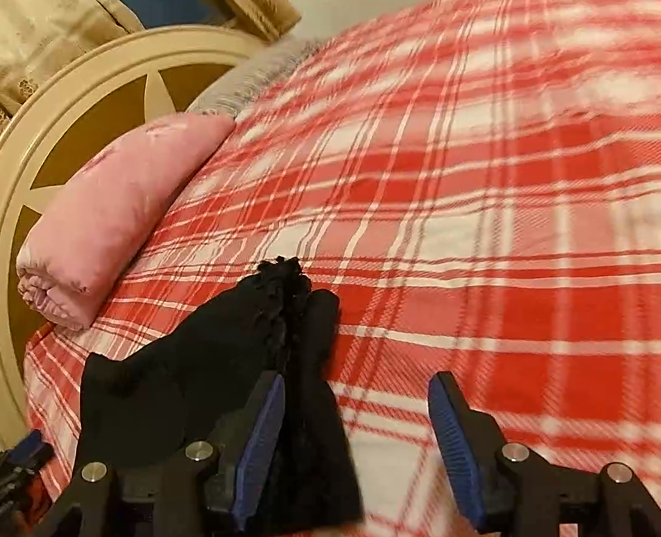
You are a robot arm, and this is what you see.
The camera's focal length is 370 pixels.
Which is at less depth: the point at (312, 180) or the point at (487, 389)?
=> point at (487, 389)
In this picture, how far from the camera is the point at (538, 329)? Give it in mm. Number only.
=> 166
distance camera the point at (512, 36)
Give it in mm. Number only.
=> 416
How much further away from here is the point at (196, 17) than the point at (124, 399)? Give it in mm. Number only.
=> 1033
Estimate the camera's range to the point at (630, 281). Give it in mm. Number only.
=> 144
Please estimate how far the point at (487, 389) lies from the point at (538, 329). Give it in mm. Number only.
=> 41
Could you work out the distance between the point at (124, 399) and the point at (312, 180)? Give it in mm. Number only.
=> 301
